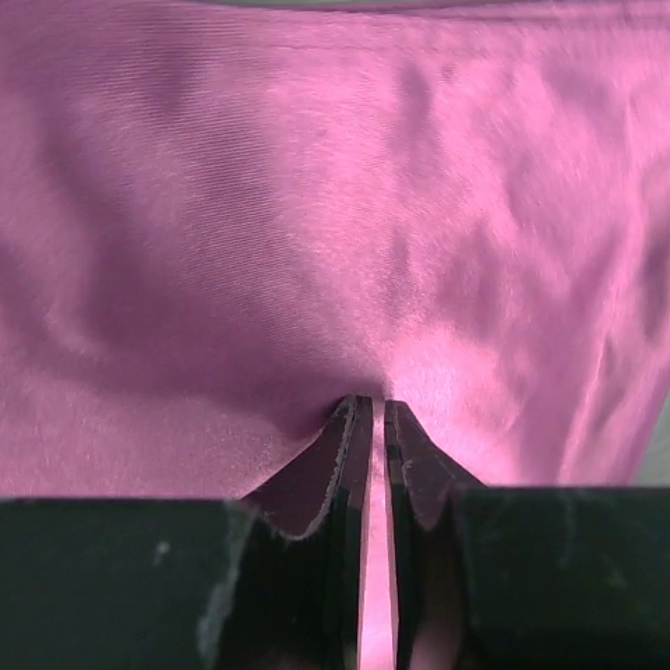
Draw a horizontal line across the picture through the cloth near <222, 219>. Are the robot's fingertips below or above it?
below
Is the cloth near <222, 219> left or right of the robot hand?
left
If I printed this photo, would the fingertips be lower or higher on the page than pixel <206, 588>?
higher
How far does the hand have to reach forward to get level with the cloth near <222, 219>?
approximately 0.3 in
